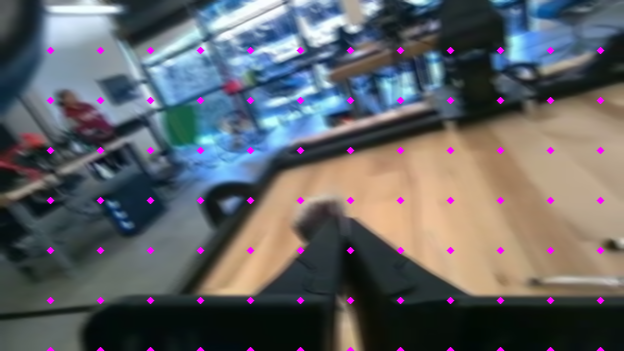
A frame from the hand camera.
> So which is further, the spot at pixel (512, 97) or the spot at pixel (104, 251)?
The spot at pixel (104, 251) is further.
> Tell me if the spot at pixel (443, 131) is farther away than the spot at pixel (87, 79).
No
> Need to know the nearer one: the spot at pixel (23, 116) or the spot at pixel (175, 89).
The spot at pixel (23, 116) is closer.
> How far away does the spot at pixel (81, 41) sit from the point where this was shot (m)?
Somewhere near 3.80 metres.
